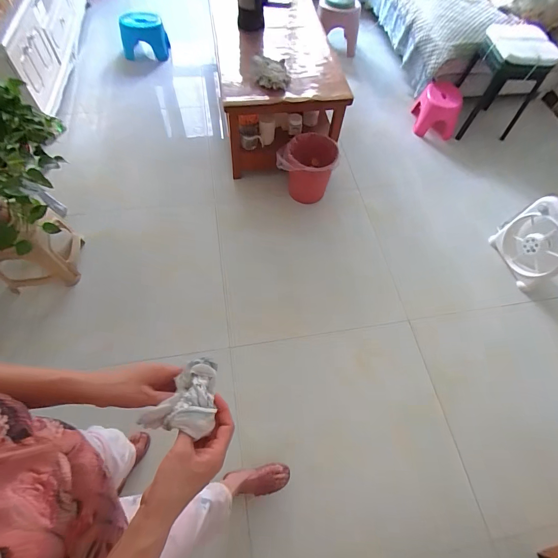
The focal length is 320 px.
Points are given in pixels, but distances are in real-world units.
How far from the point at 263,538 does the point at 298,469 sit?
9.69 inches

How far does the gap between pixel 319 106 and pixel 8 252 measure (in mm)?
1366

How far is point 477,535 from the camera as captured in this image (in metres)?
1.072

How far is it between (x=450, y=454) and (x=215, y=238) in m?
1.373

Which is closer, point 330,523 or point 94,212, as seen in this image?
point 330,523

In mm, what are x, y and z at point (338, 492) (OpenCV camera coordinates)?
(226, 808, 1214)

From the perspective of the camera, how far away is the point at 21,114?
1185 mm

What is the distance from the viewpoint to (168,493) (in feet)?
1.057

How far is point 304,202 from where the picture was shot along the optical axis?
174.0 cm

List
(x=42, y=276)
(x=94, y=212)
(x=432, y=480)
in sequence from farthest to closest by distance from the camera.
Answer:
(x=94, y=212), (x=42, y=276), (x=432, y=480)

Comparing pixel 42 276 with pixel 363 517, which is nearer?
pixel 363 517

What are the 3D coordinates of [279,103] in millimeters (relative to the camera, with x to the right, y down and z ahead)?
(3, -773, 1411)

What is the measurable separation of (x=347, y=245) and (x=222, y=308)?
81.8 cm

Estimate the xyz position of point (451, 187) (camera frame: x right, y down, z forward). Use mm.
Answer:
(1063, -567, 1980)

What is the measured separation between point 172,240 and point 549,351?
182.8 cm

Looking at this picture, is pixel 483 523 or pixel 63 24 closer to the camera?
pixel 483 523

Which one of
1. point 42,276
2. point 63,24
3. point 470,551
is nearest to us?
point 470,551

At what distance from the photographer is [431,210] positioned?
2038mm

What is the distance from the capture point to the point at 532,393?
59.59 inches

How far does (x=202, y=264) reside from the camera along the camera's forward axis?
1609 mm

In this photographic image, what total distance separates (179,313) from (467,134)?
2.101 meters

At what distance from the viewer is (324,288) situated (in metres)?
2.070

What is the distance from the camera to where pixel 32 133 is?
1.274 m
